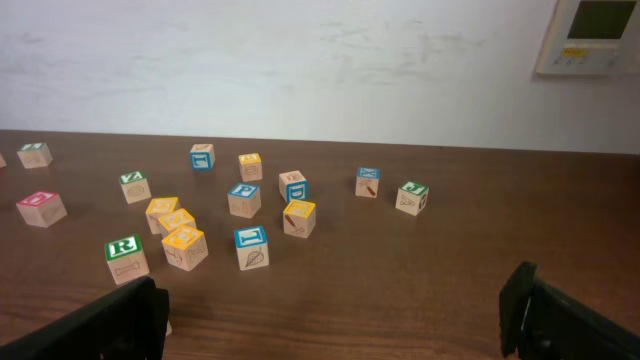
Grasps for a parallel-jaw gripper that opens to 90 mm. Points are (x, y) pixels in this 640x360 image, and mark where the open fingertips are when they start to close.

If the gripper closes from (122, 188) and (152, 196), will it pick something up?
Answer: Yes

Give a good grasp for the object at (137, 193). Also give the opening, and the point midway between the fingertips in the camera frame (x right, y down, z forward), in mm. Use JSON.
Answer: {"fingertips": [[111, 196], [162, 187]], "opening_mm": 64, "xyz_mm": [-248, 18, 446]}

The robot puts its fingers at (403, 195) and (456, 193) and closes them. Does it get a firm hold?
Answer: No

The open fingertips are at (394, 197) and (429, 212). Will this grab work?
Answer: Yes

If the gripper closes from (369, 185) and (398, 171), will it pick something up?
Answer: No

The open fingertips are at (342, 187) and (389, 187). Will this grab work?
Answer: Yes

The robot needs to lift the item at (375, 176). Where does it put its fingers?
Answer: [[348, 196], [381, 180]]

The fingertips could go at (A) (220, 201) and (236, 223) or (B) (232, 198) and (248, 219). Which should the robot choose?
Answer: B

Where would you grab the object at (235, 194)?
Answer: [[226, 205], [261, 212]]

